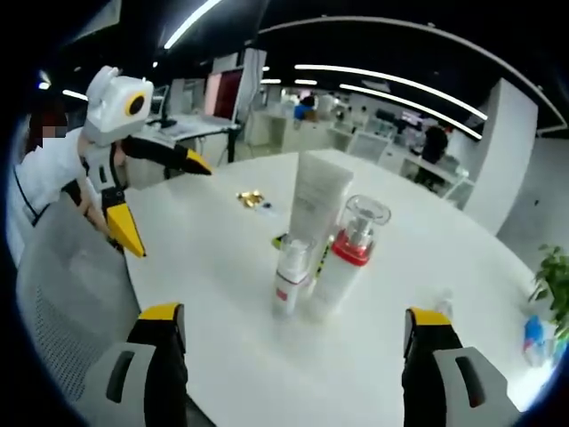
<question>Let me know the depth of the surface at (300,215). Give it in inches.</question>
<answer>7.6</answer>
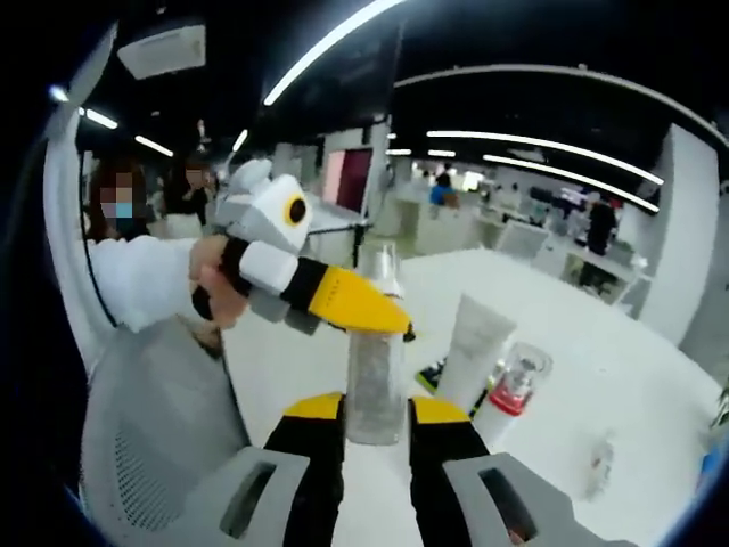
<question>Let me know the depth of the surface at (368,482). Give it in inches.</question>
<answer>7.7</answer>
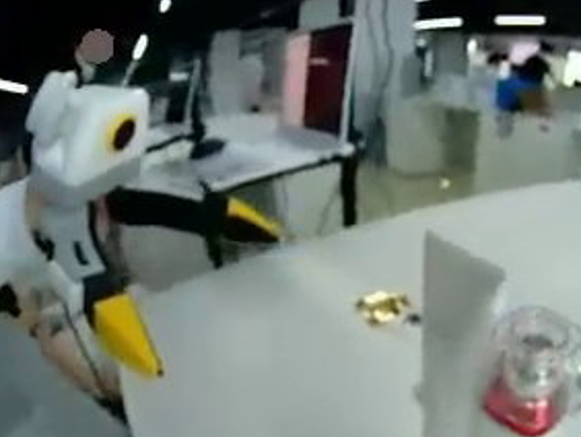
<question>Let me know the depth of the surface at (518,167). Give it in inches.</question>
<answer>104.8</answer>
